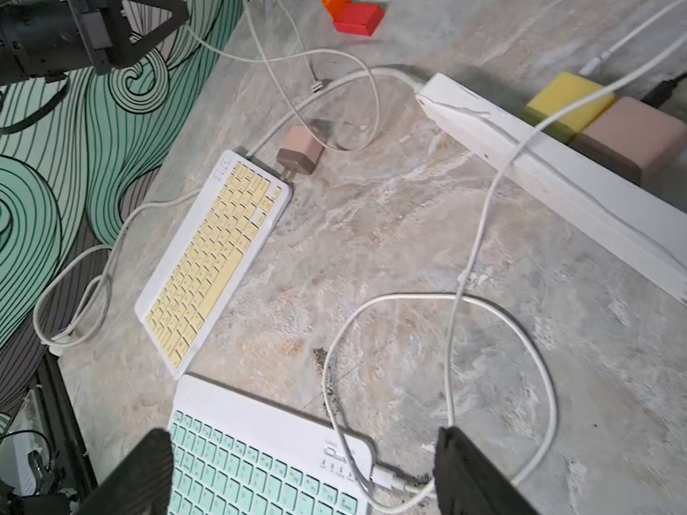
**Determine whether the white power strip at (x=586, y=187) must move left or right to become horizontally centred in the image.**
left

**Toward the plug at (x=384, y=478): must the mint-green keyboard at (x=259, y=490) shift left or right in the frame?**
right

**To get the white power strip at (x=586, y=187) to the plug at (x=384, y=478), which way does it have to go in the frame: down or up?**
down

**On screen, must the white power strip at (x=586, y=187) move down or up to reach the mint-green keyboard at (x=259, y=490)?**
down

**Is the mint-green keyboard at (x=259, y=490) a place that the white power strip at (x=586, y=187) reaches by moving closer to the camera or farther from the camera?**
farther

